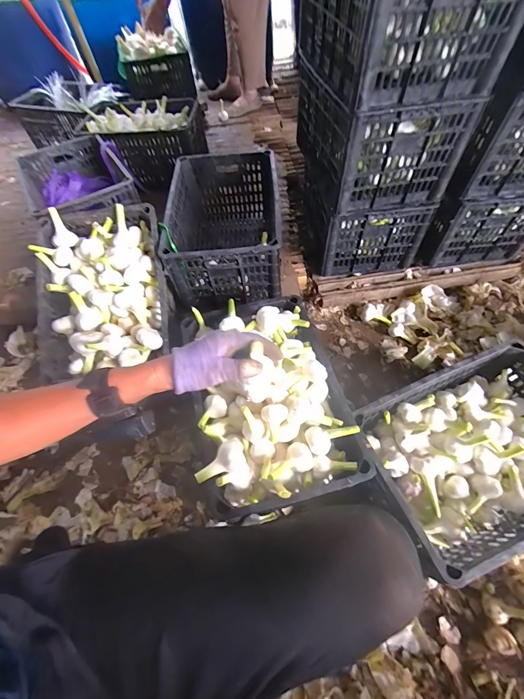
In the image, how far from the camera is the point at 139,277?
2.445ft

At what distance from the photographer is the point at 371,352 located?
3.000ft

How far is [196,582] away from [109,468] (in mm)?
566

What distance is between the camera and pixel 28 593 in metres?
0.298

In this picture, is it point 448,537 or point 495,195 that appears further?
point 495,195

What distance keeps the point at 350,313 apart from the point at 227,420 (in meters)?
0.590

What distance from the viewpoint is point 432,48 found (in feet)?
1.789

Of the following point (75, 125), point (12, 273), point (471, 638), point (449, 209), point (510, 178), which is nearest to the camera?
point (471, 638)

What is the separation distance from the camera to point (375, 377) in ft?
2.845

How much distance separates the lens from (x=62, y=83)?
1.271 m

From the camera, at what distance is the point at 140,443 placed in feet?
2.585

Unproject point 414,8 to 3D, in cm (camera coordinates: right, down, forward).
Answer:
(25.4, -56.7, 49.9)

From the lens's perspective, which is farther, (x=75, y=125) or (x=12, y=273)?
(x=75, y=125)

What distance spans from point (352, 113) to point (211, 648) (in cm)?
83.4

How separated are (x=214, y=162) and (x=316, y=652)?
108.4 centimetres

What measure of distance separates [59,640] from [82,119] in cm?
138.4

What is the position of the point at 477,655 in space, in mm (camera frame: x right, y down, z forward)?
(405, 575, 564)

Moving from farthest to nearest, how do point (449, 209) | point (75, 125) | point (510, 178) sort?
point (75, 125), point (449, 209), point (510, 178)

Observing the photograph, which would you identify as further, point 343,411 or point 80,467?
point 80,467

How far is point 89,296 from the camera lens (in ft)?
2.283

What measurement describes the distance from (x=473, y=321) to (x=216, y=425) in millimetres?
798

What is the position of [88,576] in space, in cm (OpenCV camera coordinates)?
(-19.3, 25.2, 33.3)

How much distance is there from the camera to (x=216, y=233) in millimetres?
1040
